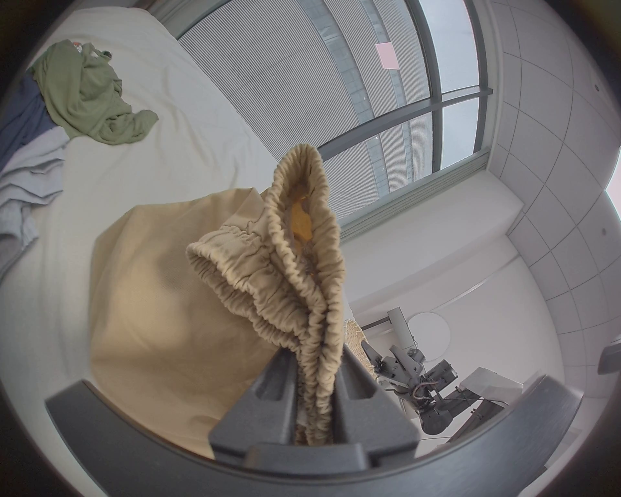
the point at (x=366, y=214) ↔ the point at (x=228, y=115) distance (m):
1.63
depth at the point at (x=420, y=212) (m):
1.84
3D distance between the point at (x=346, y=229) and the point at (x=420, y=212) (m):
0.98
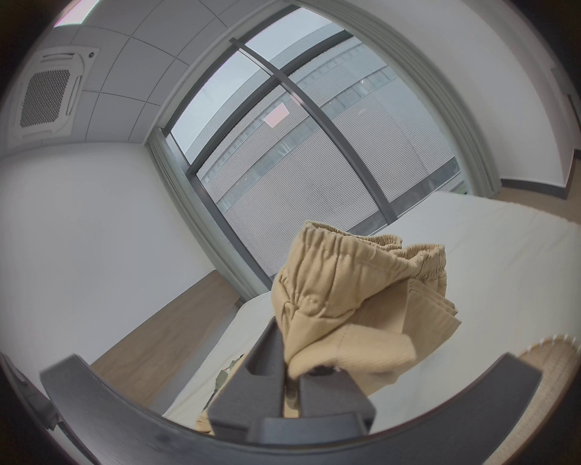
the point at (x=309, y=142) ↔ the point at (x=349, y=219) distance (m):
0.78
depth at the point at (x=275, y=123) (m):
1.27
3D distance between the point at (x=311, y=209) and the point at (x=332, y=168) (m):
0.42
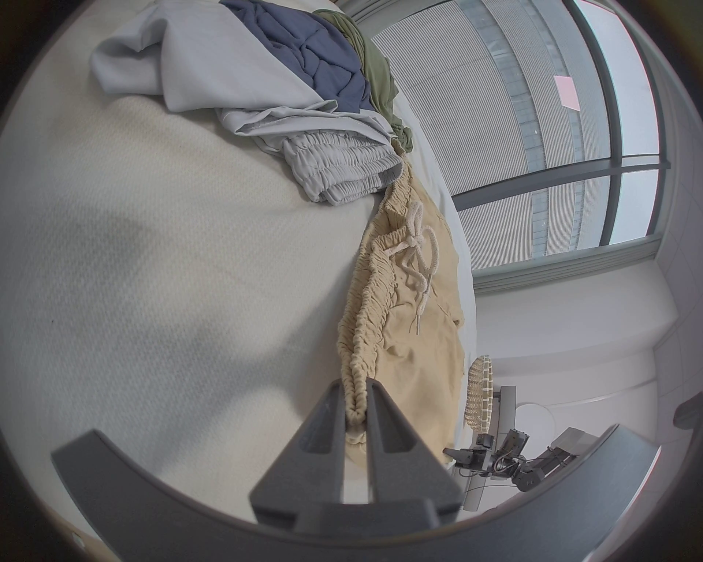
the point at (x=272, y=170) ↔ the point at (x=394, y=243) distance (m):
0.11
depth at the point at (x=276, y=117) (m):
0.08
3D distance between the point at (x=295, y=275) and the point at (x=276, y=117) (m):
0.10
